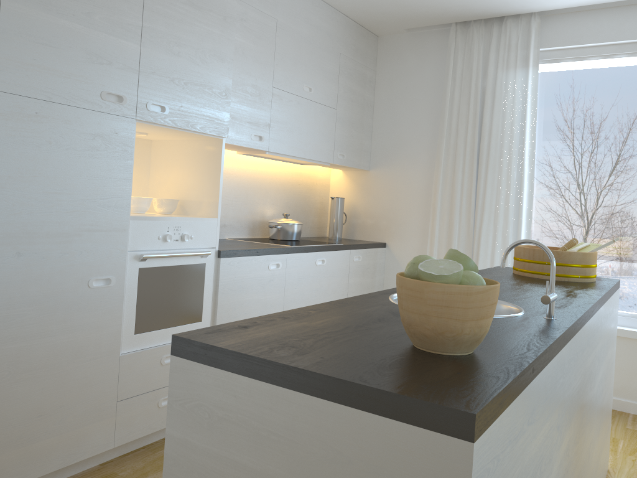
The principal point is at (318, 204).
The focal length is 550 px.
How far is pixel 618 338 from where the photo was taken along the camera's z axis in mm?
3660

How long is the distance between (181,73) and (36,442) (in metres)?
1.68

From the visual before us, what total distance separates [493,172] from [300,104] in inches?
59.3

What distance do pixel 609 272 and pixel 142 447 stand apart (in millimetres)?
3144

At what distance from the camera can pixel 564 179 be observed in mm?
3963

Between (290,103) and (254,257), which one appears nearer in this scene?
(254,257)

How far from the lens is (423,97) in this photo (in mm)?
4474

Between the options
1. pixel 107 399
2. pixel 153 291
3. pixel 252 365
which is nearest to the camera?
pixel 252 365

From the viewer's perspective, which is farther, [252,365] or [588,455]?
[588,455]

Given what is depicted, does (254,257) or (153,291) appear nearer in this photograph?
(153,291)

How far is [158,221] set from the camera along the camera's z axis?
2.59m

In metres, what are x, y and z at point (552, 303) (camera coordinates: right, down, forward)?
(0.65, 0.27, 1.52)

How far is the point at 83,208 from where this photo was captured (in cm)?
224

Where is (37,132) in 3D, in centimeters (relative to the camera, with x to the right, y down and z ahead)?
(-105, -27, 206)

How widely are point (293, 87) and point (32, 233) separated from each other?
2.11m

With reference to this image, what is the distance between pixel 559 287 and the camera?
2.25 metres

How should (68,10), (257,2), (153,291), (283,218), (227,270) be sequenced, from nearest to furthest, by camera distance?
1. (68,10)
2. (153,291)
3. (227,270)
4. (257,2)
5. (283,218)

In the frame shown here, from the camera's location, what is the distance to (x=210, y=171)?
296 cm

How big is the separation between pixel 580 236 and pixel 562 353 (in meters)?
2.84

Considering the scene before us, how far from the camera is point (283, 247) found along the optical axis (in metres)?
3.42

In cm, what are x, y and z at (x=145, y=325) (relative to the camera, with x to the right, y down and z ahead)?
(-80, 56, 256)

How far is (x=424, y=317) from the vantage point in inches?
41.1

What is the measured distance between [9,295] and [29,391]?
0.39m
